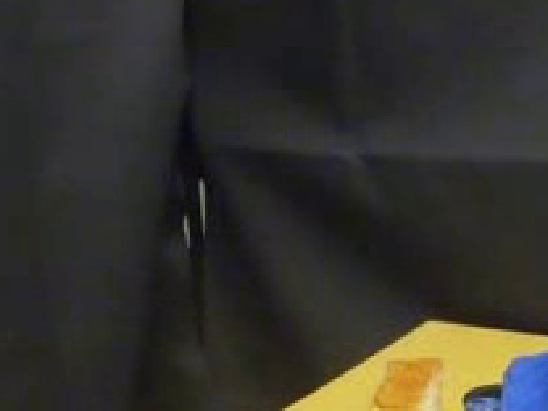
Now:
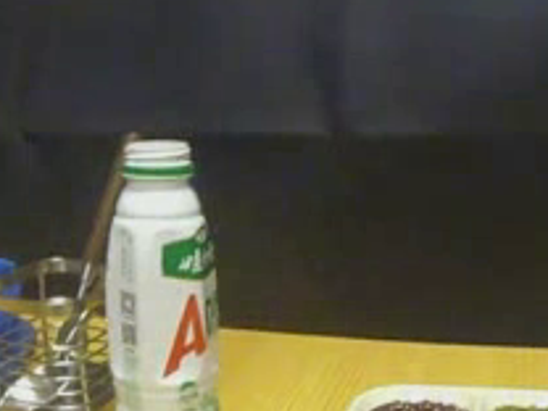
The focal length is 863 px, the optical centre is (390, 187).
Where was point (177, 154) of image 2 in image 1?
out of view
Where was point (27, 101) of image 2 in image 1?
out of view
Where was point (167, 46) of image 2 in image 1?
out of view
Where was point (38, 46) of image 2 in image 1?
out of view
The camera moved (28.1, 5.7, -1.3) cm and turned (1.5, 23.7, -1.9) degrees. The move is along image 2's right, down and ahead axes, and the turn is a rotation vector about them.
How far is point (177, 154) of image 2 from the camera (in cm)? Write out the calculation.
Match in image 1: out of view, so can't triangulate
Estimated depth ≈ 45.2 cm
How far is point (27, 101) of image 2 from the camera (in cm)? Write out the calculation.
Match in image 1: out of view, so can't triangulate
Estimated depth ≈ 75.3 cm
